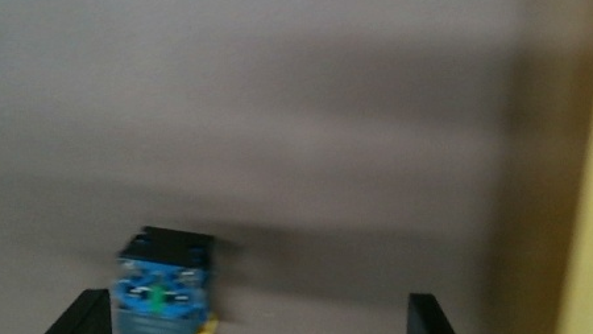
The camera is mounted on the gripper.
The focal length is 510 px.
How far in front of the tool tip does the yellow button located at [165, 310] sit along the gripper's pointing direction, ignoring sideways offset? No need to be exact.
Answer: 0.03 metres
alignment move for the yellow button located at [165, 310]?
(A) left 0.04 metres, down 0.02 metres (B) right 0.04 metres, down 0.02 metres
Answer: A
